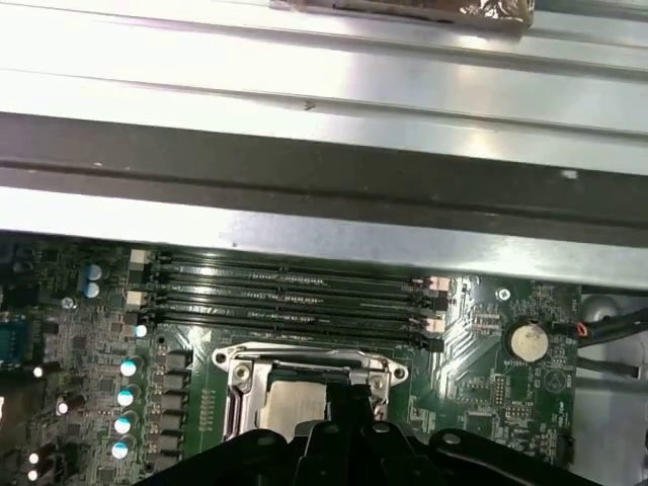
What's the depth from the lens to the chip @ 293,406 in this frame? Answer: 0.202 meters.
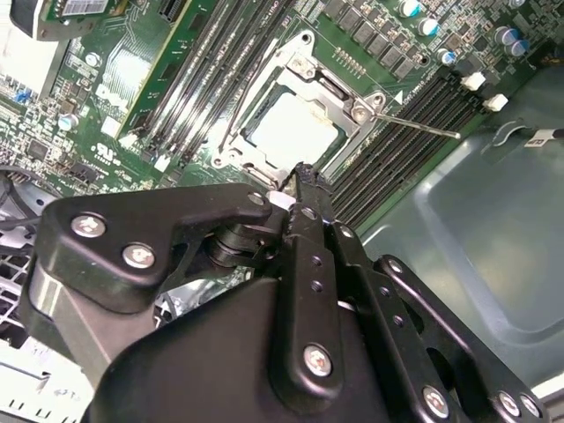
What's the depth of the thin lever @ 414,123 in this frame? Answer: 0.217 meters.
